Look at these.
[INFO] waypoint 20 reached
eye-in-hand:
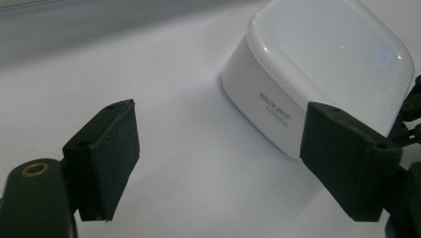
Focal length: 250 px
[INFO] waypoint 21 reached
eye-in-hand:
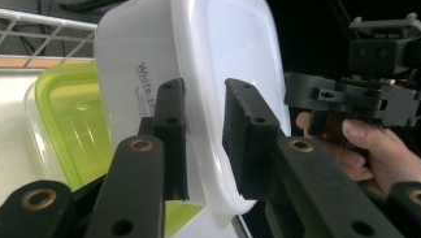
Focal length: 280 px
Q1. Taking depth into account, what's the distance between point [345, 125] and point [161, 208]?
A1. ~21.0 cm

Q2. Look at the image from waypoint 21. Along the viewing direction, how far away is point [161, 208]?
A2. ~5.7 cm

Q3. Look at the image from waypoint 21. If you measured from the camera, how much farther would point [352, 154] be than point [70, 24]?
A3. ~8.5 cm

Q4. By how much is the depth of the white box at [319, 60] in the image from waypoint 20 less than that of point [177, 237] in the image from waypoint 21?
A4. 33.4 cm

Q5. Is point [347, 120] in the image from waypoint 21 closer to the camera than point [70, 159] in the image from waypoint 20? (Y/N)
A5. N

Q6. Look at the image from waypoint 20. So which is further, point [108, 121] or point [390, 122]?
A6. point [390, 122]

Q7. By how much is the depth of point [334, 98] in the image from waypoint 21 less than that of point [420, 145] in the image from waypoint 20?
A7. 4.8 cm

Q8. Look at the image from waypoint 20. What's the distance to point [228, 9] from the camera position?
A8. ~25.1 cm

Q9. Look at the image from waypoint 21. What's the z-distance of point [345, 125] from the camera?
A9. ~23.2 cm

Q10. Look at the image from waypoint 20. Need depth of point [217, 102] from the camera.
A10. ~20.2 cm

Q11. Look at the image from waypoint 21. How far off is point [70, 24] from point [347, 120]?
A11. ~21.7 cm

